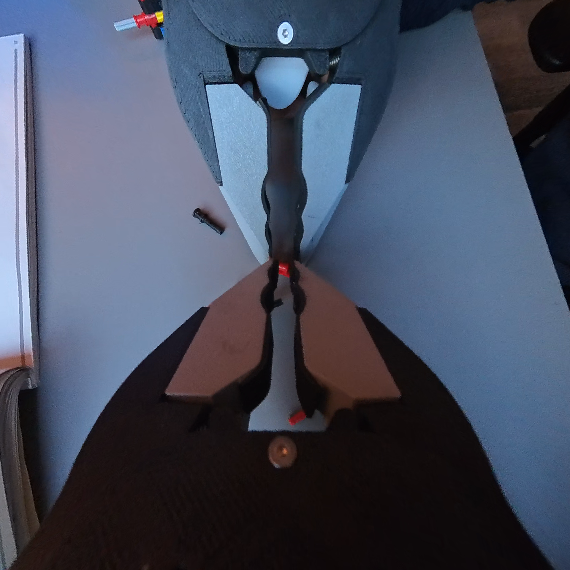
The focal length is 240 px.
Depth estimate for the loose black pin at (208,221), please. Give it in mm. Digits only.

169

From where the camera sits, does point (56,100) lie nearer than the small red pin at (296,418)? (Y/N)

N.

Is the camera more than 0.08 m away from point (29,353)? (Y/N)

Y.

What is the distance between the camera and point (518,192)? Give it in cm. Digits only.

18.1

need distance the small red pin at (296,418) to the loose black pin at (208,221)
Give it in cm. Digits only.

14.5

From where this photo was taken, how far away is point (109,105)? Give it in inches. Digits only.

7.4

